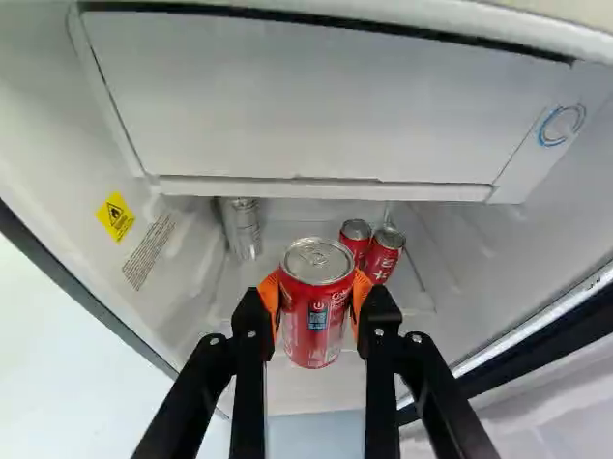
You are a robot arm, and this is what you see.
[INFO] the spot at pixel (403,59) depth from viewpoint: 15.4 centimetres.
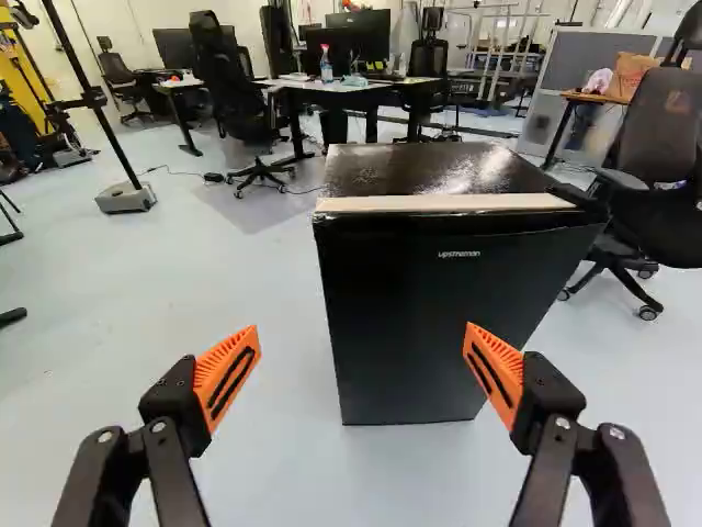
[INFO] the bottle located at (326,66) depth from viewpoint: 201.0 centimetres.
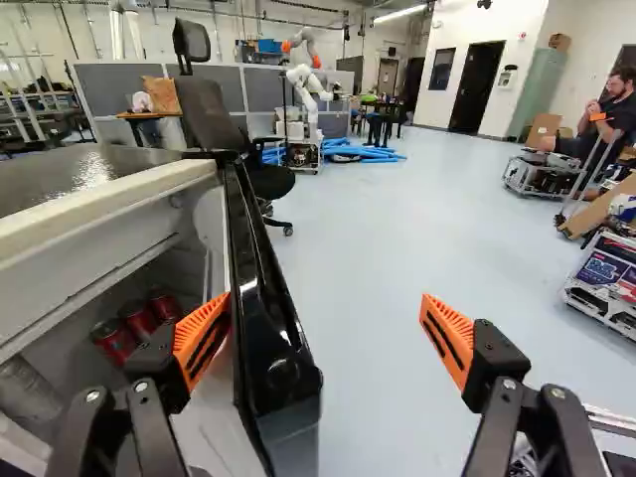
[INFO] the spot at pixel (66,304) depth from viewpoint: 33.1 centimetres.
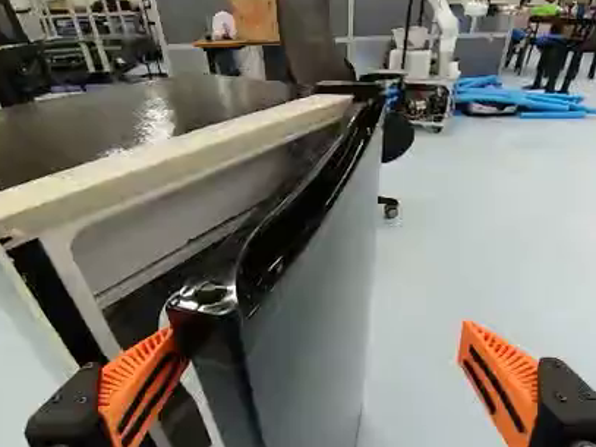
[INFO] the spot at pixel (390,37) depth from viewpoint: 358.6 centimetres.
